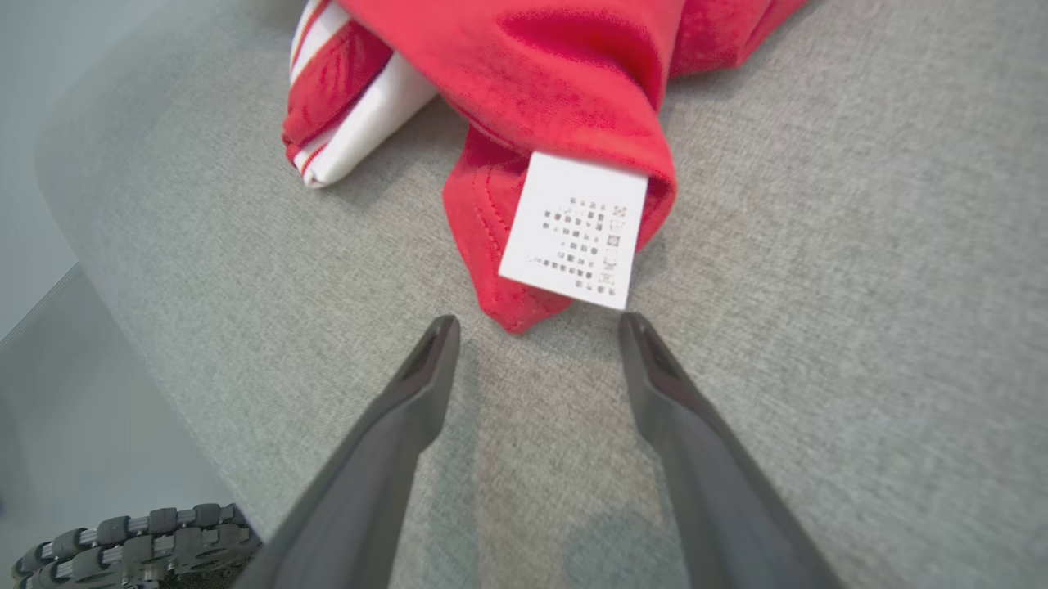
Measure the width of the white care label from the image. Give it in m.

0.027 m.

